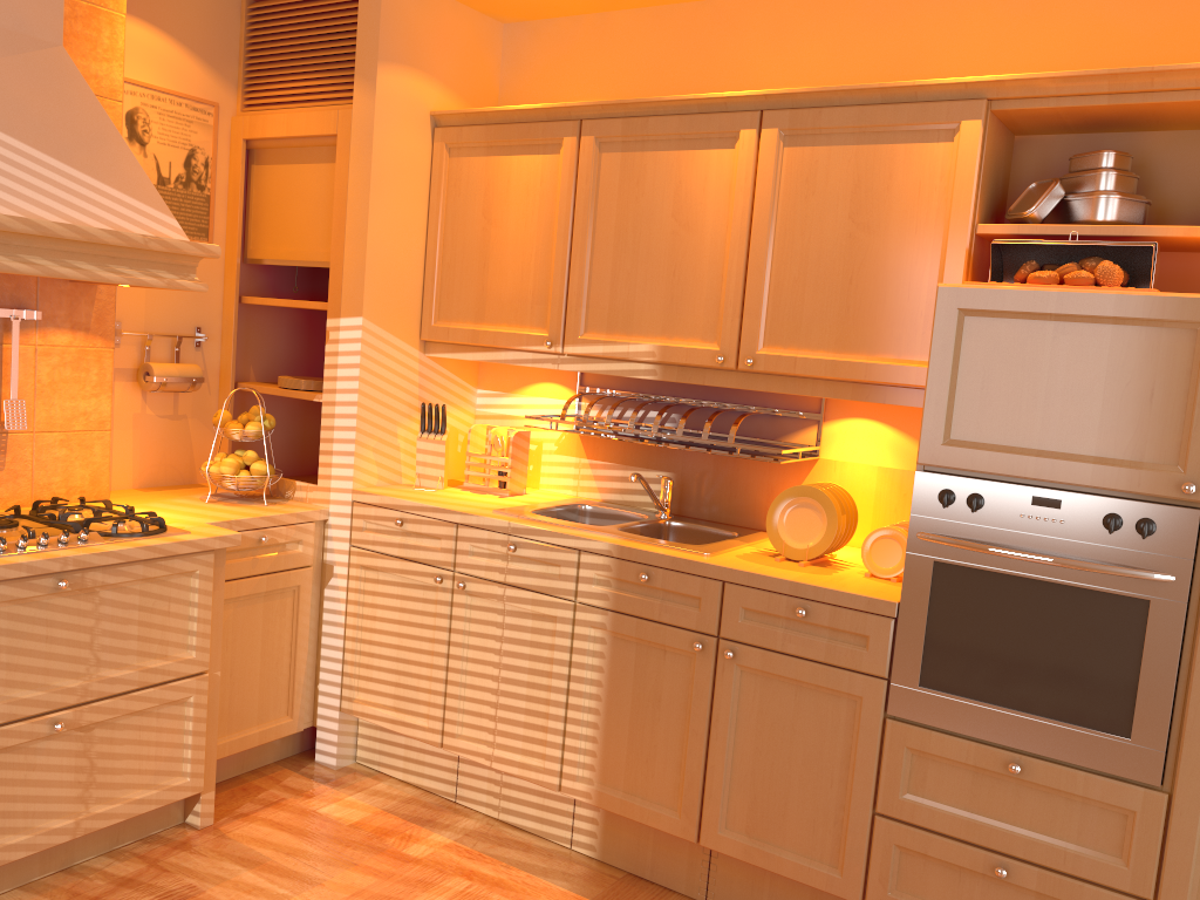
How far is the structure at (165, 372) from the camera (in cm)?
348.6
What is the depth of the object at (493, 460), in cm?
359.6
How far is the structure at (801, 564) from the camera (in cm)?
285.5
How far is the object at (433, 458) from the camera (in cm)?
354.6
